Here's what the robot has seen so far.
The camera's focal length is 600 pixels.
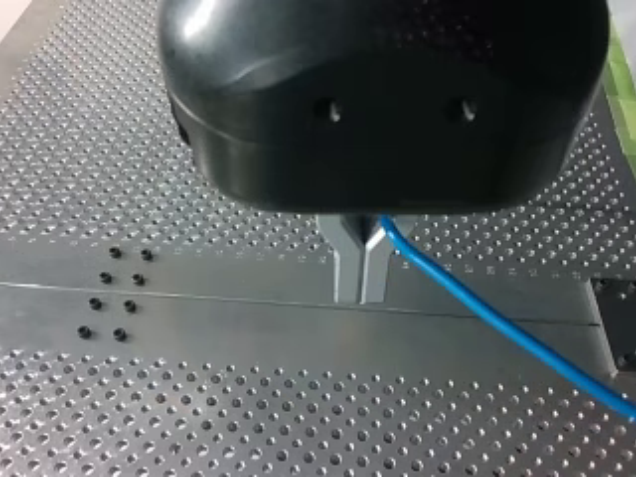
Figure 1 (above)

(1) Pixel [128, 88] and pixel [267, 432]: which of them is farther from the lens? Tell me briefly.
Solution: Pixel [128, 88] sits farther back.
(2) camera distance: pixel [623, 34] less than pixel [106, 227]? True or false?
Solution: false
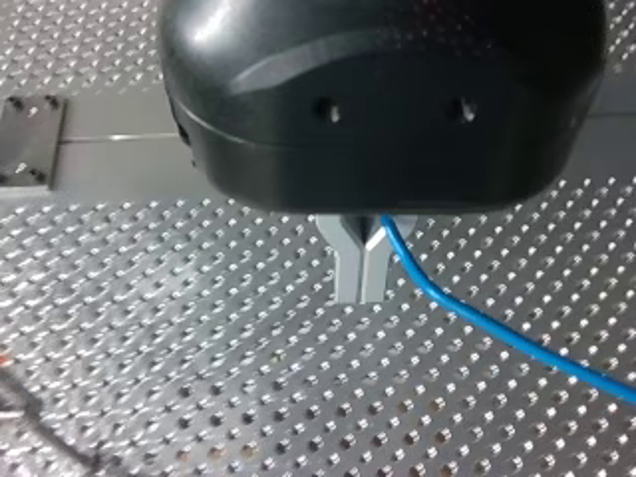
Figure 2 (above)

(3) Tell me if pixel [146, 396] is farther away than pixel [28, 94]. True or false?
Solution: false
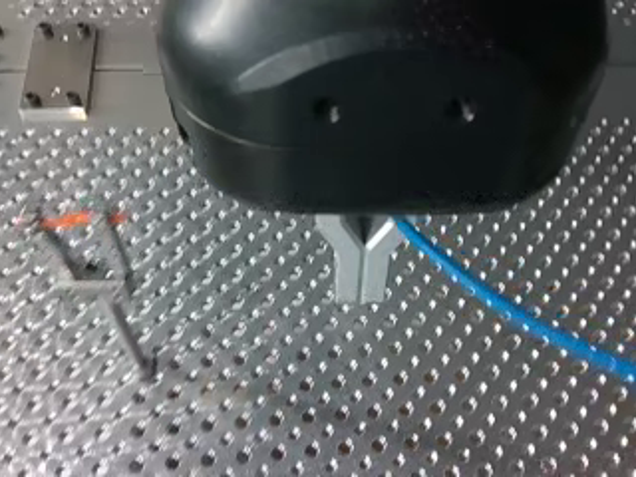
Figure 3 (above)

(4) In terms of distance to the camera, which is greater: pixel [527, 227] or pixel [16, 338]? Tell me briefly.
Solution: Pixel [527, 227], I'd say.
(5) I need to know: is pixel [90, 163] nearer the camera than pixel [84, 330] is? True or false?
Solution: false
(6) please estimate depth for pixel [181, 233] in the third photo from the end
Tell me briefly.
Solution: The depth is 59.6 cm.
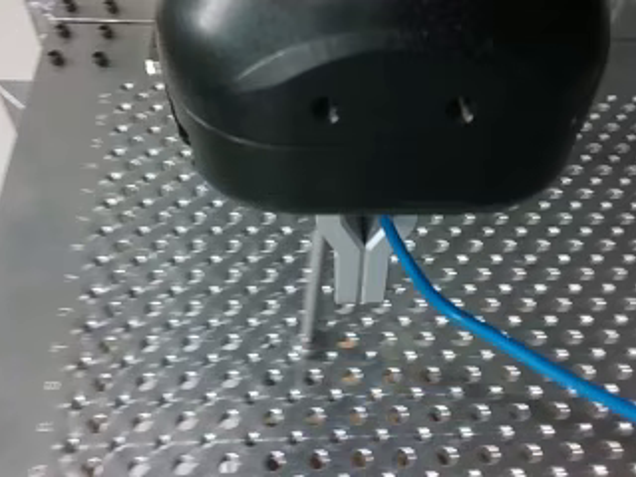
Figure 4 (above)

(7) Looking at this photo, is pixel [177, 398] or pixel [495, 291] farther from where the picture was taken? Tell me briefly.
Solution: Probably pixel [495, 291].
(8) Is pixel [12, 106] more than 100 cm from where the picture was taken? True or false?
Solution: false
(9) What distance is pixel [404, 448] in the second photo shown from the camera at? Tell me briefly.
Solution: 36.9 cm, roughly.
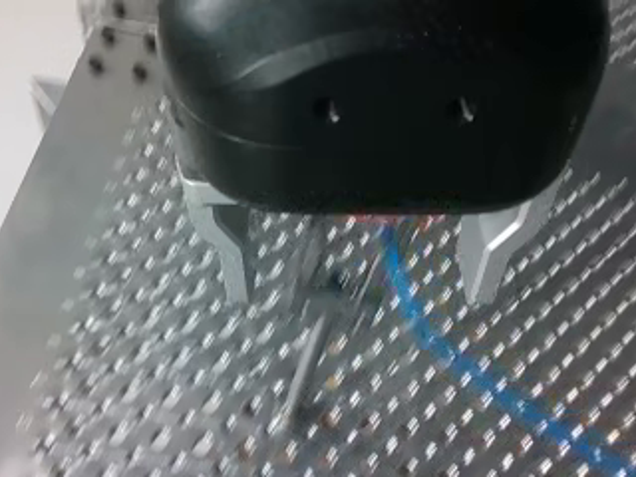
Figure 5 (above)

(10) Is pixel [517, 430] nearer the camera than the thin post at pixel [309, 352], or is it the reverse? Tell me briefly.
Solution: The thin post at pixel [309, 352], I think.
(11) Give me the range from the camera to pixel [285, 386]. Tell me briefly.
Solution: 30.7 cm, roughly.
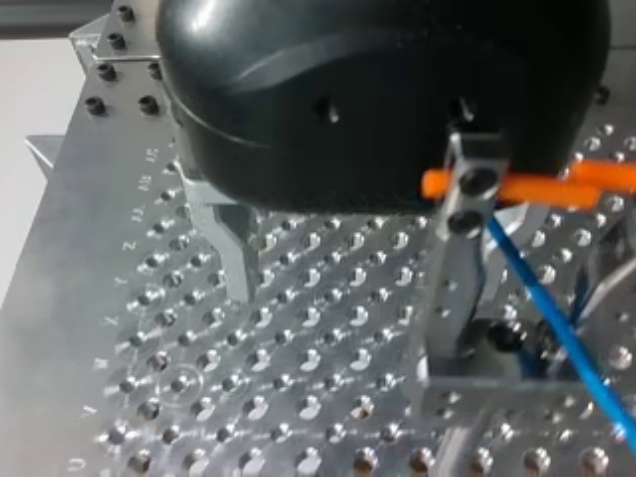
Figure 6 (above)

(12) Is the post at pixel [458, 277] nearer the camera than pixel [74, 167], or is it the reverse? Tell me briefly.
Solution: The post at pixel [458, 277].
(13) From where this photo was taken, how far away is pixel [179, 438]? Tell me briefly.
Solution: About 22.0 cm from the camera.
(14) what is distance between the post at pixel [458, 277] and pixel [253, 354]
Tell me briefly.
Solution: Best guess: 17.1 cm.
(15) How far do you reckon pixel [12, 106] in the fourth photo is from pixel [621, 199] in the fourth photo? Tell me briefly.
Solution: They're about 40.6 cm apart.
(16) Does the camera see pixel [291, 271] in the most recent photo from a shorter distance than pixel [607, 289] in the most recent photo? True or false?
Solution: false
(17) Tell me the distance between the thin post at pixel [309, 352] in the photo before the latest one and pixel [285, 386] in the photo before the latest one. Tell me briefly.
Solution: It comes to 7.6 cm.
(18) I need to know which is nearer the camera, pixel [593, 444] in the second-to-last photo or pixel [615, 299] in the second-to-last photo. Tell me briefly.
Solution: Pixel [593, 444] in the second-to-last photo is the nearer one.
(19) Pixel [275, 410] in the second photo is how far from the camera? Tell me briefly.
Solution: Looks like 38.1 cm.
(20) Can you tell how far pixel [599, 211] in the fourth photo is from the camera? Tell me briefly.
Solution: It's about 37.5 cm away.
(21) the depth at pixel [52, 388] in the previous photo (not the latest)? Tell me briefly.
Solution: Its depth is about 29.0 cm.
